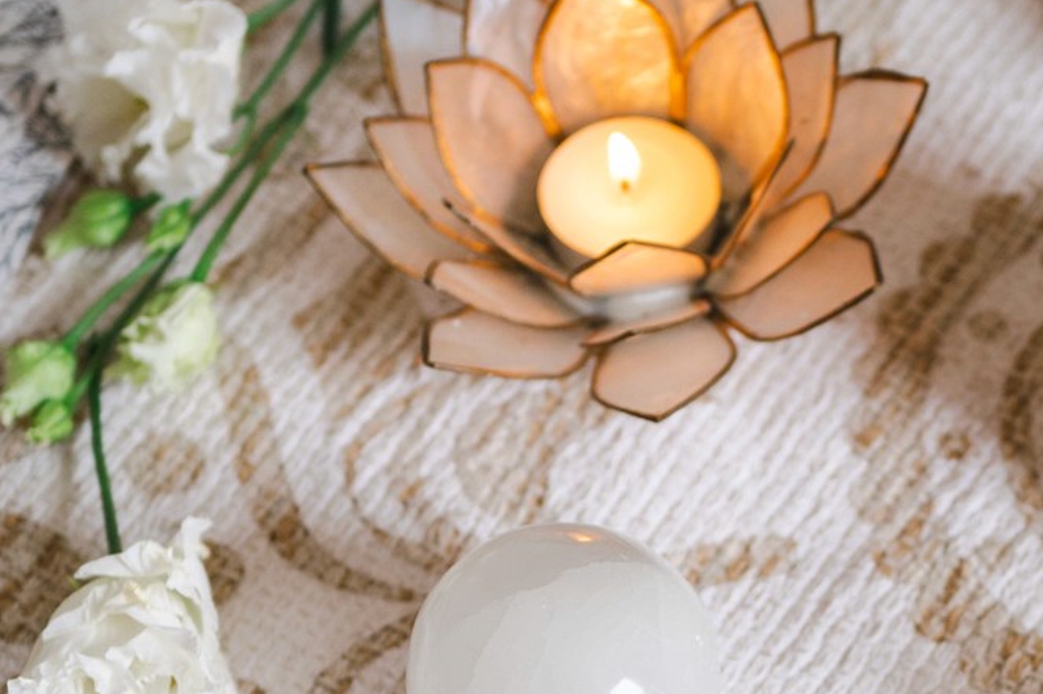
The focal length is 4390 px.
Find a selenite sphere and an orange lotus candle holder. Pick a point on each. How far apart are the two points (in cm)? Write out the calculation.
Selenite sphere: pixel (559, 682), depth ≈ 77.8 cm
Orange lotus candle holder: pixel (621, 162), depth ≈ 83.0 cm
Gap across the image ≈ 10.0 cm
Depth gap = 83.0 - 77.8 = 5.2 cm
Distance = sqrt(gap across the image^2 + depth gap^2) = sqrt(10.0^2 + 5.2^2) = 11.3 cm
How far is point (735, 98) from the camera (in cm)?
84.3
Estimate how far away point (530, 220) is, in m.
0.84
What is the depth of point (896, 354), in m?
0.86
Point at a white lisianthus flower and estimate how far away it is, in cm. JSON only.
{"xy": [129, 690], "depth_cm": 79.3}
